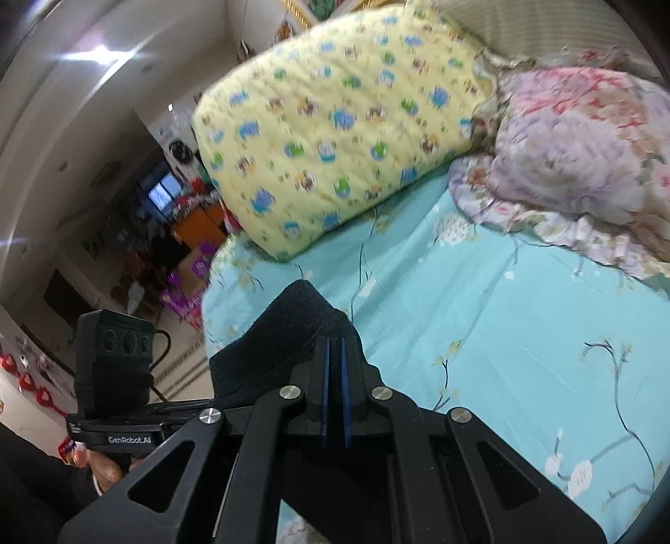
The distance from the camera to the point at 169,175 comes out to 344.1 cm.
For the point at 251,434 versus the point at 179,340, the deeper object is the point at 179,340.
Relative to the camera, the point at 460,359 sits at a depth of 21.4 cm.
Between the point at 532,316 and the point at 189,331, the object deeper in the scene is the point at 189,331.
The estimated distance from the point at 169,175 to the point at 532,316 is 469.8 cm.
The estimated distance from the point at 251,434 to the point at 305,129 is 37.0 cm.
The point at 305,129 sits 32.6 cm from the camera.
